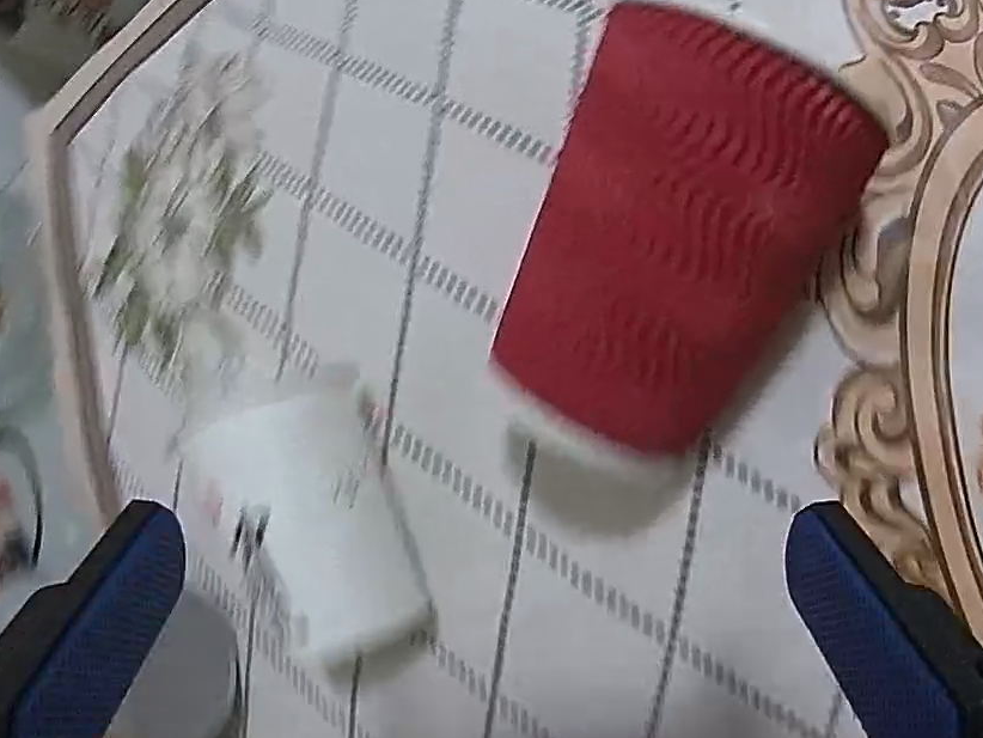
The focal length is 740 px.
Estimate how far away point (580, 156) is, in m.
0.177
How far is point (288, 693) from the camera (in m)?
0.270
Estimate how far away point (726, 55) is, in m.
0.151
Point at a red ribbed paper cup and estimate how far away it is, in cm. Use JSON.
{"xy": [716, 163], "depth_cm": 15.7}
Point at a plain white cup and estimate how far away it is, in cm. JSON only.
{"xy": [285, 470], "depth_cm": 21.7}
